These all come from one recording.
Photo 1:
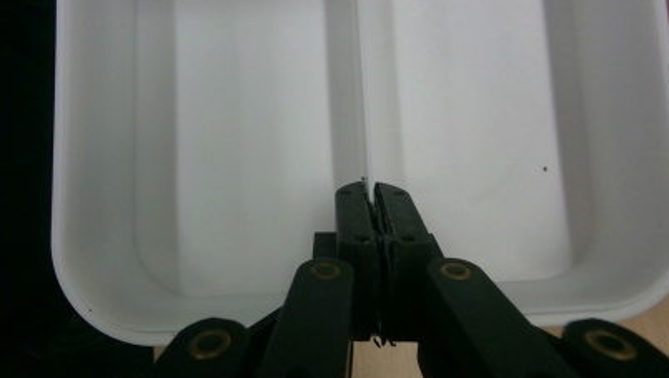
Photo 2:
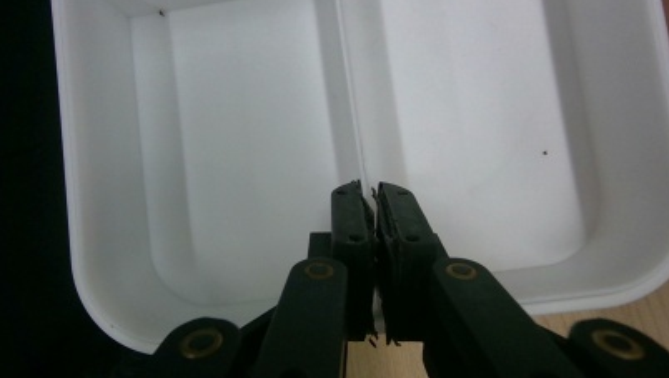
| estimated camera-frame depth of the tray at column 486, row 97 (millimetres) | 160 |
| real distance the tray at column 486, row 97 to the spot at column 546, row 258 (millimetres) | 76 |
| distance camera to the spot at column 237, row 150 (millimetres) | 175 |
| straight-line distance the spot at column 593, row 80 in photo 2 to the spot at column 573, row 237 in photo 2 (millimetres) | 66 |
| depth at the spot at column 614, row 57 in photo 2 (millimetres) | 130 |
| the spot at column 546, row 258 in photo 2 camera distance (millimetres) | 156 |
